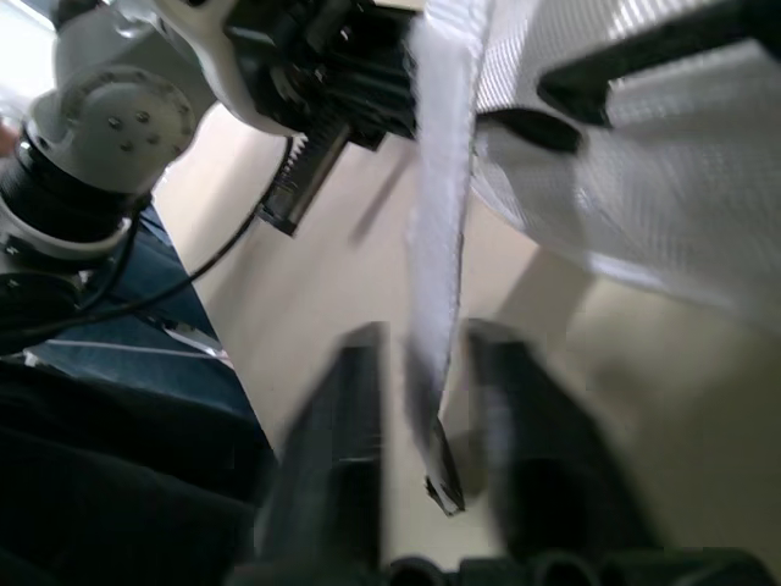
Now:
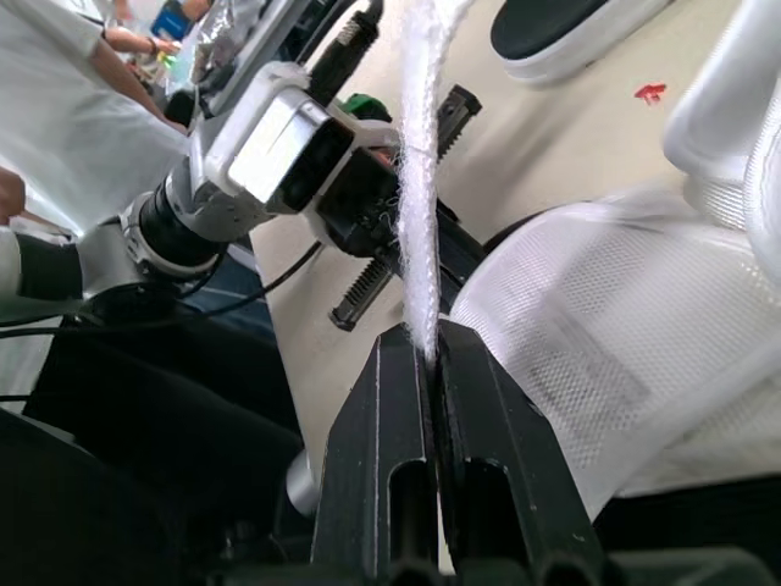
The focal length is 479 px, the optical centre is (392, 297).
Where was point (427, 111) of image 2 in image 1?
moved
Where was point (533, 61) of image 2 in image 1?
out of view
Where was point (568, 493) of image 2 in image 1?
on the gripper
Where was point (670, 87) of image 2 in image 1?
out of view
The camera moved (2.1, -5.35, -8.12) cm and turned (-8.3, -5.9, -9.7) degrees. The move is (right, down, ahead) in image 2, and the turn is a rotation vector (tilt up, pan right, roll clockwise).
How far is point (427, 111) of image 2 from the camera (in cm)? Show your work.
Match in image 1: it moved, so can't triangulate
Estimated depth ≈ 8.1 cm
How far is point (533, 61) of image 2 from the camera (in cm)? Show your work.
Match in image 1: out of view, so can't triangulate
Estimated depth ≈ 27.9 cm
